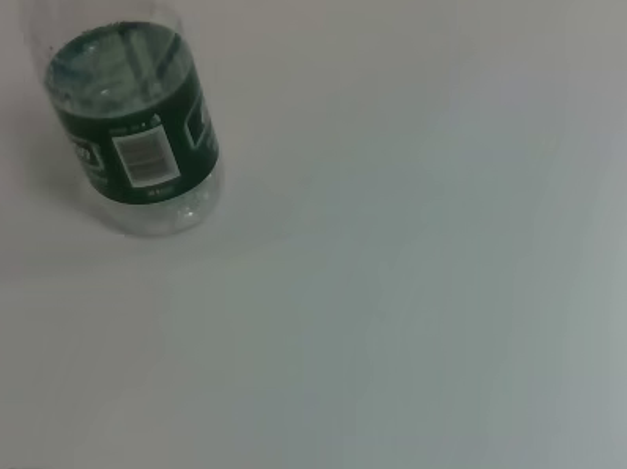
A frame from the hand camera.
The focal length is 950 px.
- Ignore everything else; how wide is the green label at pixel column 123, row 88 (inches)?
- 2.2 inches
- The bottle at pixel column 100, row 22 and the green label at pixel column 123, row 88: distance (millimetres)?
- 26 millimetres
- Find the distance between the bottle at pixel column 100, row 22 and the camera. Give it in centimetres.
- 35.4 centimetres
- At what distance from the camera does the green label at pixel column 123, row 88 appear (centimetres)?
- 36.9 centimetres
